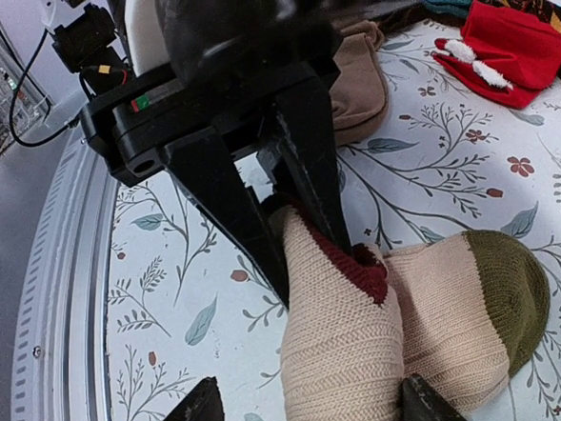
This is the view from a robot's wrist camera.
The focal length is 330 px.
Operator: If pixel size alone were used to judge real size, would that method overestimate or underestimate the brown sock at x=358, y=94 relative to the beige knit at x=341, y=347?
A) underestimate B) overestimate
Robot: A
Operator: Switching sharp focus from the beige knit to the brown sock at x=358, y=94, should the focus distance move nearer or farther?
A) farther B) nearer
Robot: A
